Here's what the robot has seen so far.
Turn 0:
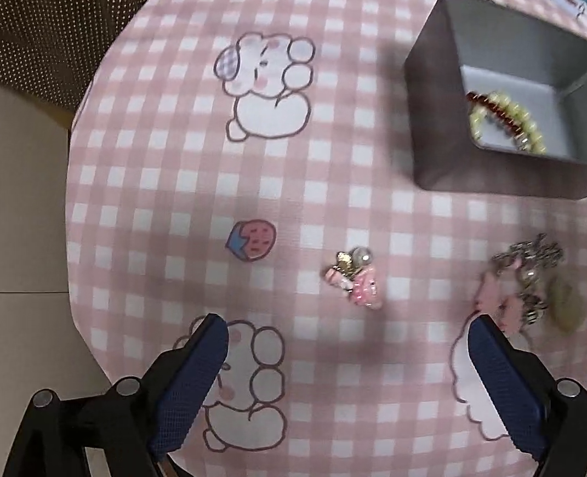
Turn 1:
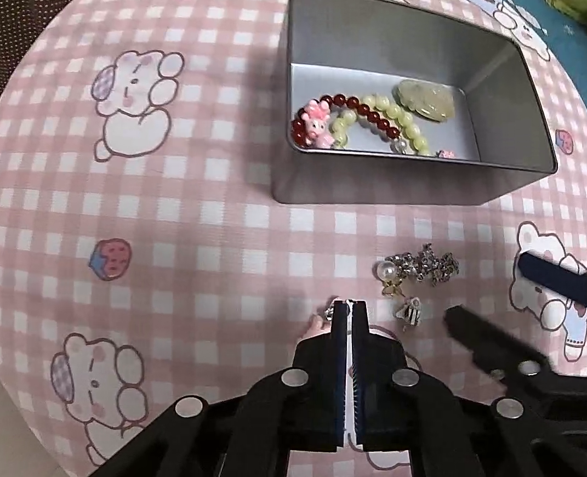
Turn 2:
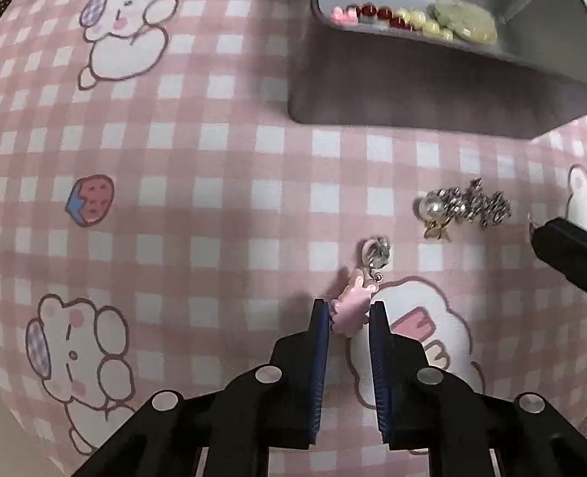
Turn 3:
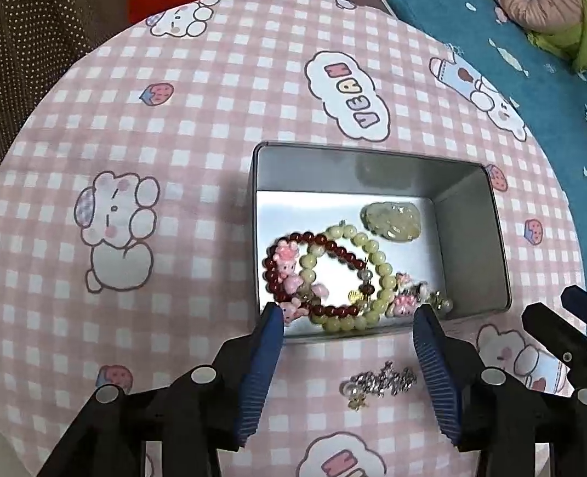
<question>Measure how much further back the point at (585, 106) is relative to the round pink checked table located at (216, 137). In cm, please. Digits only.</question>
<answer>61.1</answer>
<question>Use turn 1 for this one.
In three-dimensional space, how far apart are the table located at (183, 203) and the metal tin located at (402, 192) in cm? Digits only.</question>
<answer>11.5</answer>
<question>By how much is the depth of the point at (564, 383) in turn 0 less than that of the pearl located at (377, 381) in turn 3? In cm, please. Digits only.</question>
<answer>14.5</answer>
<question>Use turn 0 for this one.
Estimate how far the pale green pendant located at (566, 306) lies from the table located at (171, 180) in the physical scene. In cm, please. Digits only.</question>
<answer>26.0</answer>
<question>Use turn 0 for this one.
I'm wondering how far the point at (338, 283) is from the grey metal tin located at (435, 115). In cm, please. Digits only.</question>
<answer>9.9</answer>
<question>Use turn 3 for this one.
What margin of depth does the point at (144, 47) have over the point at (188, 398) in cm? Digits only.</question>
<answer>15.8</answer>
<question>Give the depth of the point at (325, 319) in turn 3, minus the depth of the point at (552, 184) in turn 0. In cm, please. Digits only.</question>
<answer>5.7</answer>
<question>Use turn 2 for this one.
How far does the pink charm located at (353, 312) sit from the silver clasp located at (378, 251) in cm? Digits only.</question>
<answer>2.8</answer>
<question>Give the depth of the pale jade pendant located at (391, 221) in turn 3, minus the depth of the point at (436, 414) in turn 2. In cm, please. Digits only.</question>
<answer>16.2</answer>
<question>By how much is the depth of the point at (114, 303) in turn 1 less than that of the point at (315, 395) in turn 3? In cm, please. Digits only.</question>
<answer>3.8</answer>
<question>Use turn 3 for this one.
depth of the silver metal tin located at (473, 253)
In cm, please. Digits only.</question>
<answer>19.8</answer>
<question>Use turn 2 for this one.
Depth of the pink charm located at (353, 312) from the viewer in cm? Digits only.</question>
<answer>12.9</answer>
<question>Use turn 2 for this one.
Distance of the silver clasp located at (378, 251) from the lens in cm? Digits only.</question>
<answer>13.7</answer>
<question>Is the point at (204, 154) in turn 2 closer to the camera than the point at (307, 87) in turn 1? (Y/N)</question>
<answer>Y</answer>
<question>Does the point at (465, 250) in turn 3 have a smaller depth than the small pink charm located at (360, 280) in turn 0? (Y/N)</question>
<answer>N</answer>
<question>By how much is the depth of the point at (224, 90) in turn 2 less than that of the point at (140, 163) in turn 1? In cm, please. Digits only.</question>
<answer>3.6</answer>
